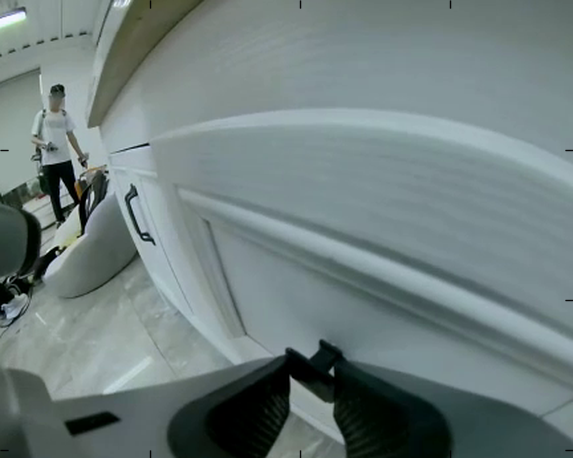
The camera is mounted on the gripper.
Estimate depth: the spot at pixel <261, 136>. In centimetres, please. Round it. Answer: ~10 cm
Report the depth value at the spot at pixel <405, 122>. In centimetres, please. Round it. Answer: ~5 cm
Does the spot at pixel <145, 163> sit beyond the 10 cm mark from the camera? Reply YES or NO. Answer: YES
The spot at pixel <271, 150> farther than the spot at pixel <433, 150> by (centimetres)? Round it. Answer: ~5 cm
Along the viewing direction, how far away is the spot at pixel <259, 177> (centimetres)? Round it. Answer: ~11 cm
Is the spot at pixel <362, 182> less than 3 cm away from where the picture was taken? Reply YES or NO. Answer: NO
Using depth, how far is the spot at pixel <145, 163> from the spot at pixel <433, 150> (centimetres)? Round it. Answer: ~33 cm
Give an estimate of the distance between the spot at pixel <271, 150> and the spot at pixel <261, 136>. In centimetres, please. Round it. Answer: ~1 cm
